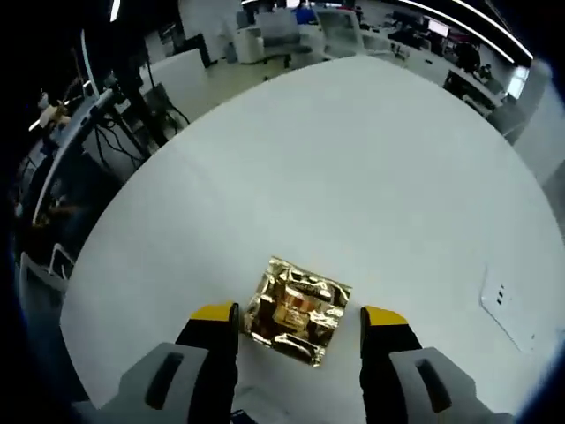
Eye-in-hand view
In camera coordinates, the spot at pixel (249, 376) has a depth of 4.0 in.
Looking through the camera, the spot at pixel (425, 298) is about 4.7 in away.
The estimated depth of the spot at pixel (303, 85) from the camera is 10.7 in.
